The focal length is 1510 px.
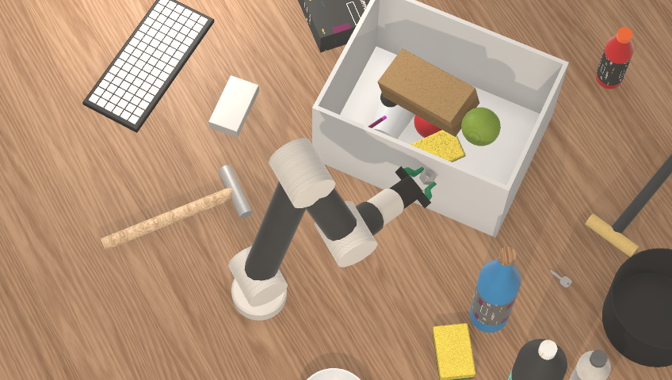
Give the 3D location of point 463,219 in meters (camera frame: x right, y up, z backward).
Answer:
(0.250, -0.058, -2.971)

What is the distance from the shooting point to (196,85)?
3.11m

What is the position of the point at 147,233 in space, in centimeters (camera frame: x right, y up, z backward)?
(-36.9, -8.4, -295.4)

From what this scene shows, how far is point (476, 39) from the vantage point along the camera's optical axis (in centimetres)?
295.0

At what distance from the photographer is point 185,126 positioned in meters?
3.07

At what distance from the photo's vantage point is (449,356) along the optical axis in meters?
2.84

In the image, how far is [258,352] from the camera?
2.87 meters

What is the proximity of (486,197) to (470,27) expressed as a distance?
34.0 cm

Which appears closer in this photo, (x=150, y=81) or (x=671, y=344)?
(x=671, y=344)

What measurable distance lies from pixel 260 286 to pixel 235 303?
12.3 centimetres

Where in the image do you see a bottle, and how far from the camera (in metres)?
[592,366], 2.714 metres

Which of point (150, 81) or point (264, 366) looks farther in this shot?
point (150, 81)

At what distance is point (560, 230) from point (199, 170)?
2.386 ft

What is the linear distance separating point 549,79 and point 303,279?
0.62 m

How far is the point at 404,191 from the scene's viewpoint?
275.9 centimetres

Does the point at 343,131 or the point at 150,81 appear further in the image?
the point at 150,81

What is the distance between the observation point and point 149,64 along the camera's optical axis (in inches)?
122.49

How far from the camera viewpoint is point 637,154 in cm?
305.6
